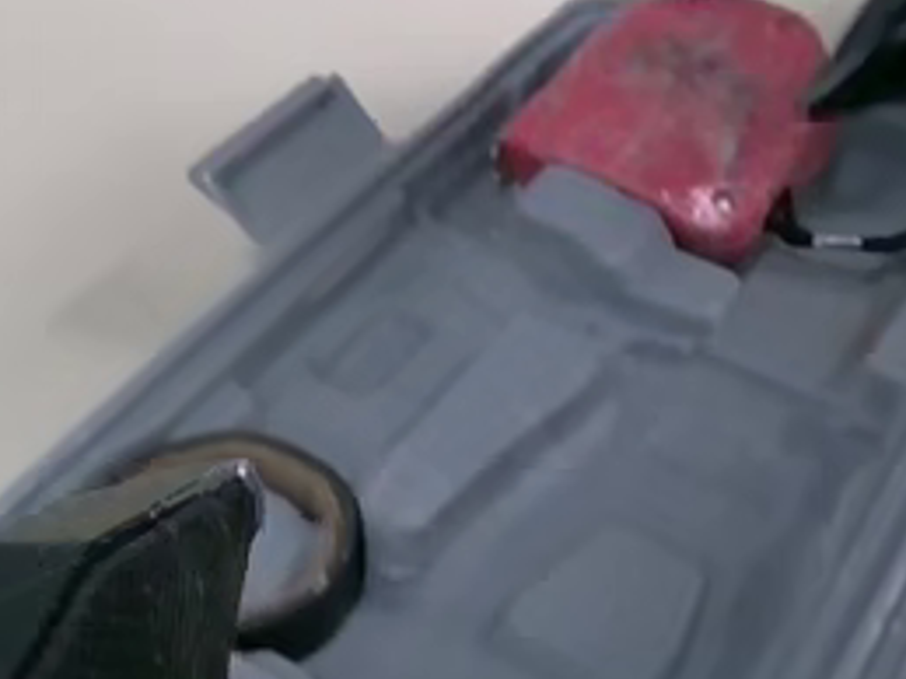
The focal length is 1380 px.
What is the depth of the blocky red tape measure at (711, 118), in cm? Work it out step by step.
Physical size ~ 5.9 cm
Edge pixels: (569, 61), (822, 163)
Size in the image = sqrt((822 - 569)**2 + (163 - 61)**2) = 273 px
Depth = focal length * physical size / size in the image = 1380 * 5.9 / 273 = 29.8 cm
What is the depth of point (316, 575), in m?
0.211
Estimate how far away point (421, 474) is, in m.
0.230
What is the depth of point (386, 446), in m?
0.235
